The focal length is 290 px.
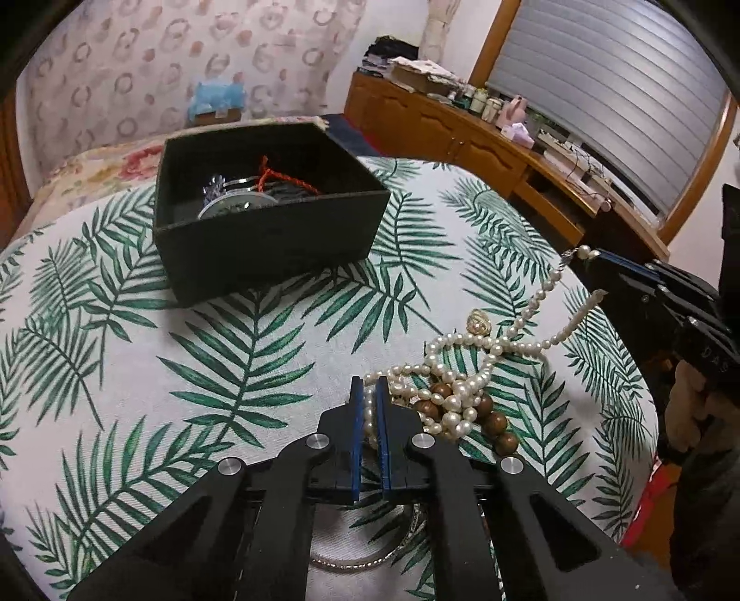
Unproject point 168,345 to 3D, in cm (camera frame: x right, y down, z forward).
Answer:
(-10.6, 1.6, 12.2)

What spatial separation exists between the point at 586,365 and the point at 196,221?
301mm

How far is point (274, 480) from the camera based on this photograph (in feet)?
0.200

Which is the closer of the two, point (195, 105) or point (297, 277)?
point (297, 277)

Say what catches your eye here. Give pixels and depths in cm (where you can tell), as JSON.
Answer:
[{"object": "red braided cord", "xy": [268, 173]}, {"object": "palm-leaf cloth", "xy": [139, 370], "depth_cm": 10.9}, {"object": "pearl necklace", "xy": [444, 370]}, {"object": "cluttered wooden dresser", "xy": [444, 125], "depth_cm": 121.6}, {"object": "silver bangle", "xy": [241, 183]}, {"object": "open black box", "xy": [273, 259], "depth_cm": 14.8}]

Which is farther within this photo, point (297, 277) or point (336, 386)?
point (297, 277)

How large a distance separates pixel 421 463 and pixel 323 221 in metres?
0.123

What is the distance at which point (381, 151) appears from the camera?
1.662 meters

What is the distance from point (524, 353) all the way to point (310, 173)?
225 millimetres

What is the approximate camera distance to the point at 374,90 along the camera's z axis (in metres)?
1.488

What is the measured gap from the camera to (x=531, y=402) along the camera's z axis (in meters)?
0.163

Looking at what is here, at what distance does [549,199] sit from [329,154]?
1.170 metres

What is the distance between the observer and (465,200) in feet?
1.005

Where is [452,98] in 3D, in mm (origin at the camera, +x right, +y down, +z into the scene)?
(490, -1290, 1287)

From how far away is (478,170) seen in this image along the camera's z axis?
3.841ft

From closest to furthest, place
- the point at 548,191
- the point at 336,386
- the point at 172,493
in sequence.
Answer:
the point at 172,493
the point at 336,386
the point at 548,191

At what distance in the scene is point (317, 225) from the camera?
0.473ft

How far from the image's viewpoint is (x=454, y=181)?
1.093 feet
